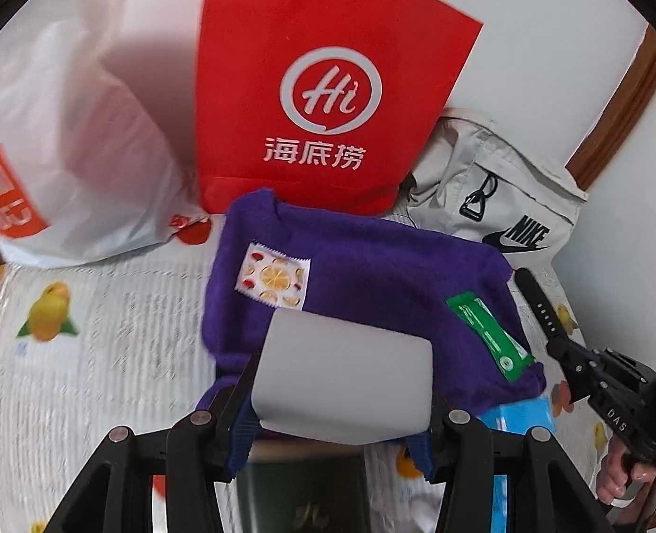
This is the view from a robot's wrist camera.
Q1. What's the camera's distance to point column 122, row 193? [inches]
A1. 7.4 inches

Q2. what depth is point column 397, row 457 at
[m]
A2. 0.205 metres

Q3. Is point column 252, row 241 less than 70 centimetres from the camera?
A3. yes

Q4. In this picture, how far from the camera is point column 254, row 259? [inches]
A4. 10.5 inches

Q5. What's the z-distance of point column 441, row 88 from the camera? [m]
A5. 0.218 metres

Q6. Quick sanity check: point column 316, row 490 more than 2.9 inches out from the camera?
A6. yes

